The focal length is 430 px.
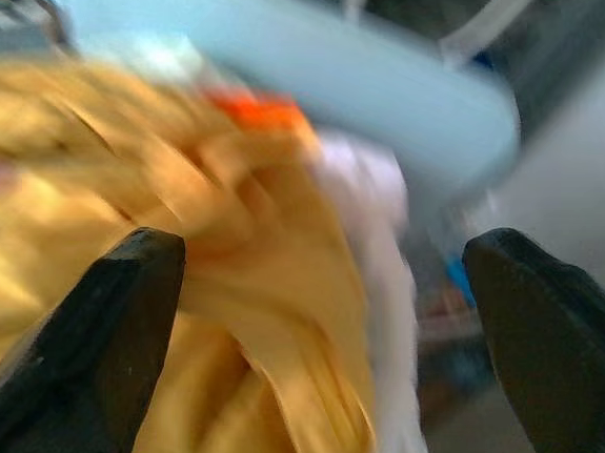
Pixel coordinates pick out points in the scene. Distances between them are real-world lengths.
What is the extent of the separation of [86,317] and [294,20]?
0.27 meters

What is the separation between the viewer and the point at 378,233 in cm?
26.1

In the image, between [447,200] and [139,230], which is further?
[447,200]

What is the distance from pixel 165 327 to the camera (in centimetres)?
9.3

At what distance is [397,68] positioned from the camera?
288mm

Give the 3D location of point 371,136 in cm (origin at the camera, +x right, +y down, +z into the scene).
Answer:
(5.1, -6.8, 31.8)

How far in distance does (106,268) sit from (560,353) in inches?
3.03

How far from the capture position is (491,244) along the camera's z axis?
0.310 feet

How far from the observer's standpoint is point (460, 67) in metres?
0.28

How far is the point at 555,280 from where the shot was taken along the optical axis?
0.244ft

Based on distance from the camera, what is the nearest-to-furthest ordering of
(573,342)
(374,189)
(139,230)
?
1. (573,342)
2. (139,230)
3. (374,189)

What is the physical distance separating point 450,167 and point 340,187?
10.3cm

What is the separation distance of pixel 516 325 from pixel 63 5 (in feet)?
1.24

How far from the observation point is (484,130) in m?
0.30

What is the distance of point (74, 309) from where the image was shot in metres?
0.06

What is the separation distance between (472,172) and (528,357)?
0.26m

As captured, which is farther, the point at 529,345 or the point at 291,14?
the point at 291,14

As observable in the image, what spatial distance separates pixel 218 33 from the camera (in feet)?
0.98

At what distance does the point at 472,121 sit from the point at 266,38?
15.4 centimetres

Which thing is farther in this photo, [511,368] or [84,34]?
[84,34]

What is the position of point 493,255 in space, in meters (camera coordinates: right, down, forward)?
(0.041, 0.006, 0.092)

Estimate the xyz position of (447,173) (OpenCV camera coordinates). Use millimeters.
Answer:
(109, -40, 325)

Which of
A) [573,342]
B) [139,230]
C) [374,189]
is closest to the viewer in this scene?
[573,342]
